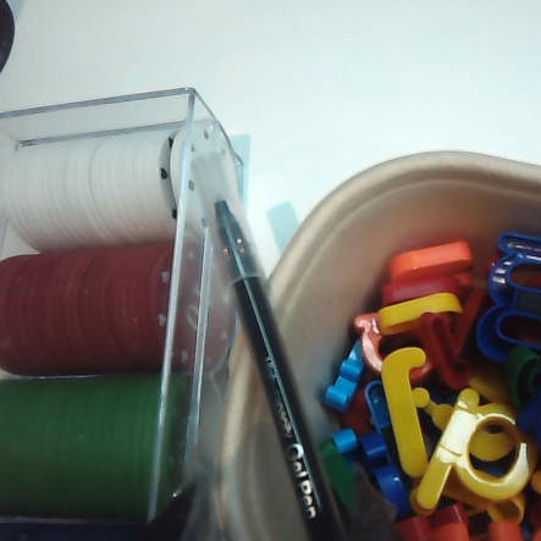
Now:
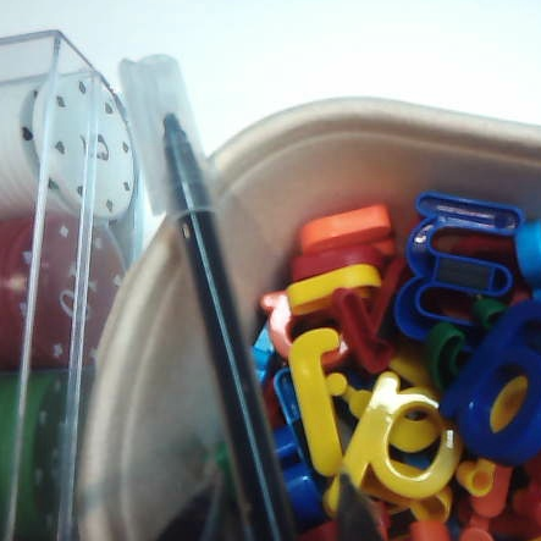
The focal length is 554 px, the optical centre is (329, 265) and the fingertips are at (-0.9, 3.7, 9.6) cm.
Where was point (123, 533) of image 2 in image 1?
[251, 506]
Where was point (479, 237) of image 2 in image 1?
out of view
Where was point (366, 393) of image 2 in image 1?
[448, 407]
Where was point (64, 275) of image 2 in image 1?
[189, 292]
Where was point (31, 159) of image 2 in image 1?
[166, 195]
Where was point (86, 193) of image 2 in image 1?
[208, 223]
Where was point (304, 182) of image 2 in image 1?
[398, 220]
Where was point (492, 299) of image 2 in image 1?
out of view
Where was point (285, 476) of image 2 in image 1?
[379, 474]
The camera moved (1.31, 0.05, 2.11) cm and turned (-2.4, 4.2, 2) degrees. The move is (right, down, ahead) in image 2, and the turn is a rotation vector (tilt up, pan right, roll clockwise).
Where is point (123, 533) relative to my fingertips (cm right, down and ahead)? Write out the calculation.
Match in image 1: (251, 506)
Lens distortion: small
Without the rotation = (251, 506) rotated by (2.4, -4.2, -2) degrees = (219, 485)
Disparity in x = 219 − 123 = 96 px
Pixels from centre = 219 − 329 = -110 px
Depth = (focal length × move right − pixels from centre × move ahead) ÷ disparity = (554 × 1.31 − (-110) × 2.11) ÷ 96 = (725.74 − (-232.1)) ÷ 96 = 957.84 ÷ 96 = 10.0 cm
Right of the camera = (x − centre x) × depth ÷ focal length = (123 − 329) × 10.0 ÷ 554 = -3.7 cm
Down from the camera = (y − centre y) × depth ÷ focal length = (533 − 265) × 10.0 ÷ 554 = 4.8 cm
Offset = (right, down, depth) − fingertips = (-3.7, 4.8, 10.0) − (-0.9, 3.7, 9.6) = (-2.8, 1.1, 0.4) cm
Between the fingers? maybe
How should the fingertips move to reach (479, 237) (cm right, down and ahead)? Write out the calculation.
Match in image 1: out of view, so can't triangulate
Depth by eye ≈ 12.4 cm
Right of the camera = (x − centre x) × depth ÷ focal length = (479 − 329) × 12.4 ÷ 554 = 3.4 cm
Down from the camera = (y − centre y) × depth ÷ focal length = (237 − 265) × 12.4 ÷ 554 = -0.6 cm
Offset = (right, down, depth) − fingertips = (3.4, -0.6, 12.4) − (-0.9, 3.7, 9.6) = (4.3, -4.3, 2.8) cm
Between the fingers? no
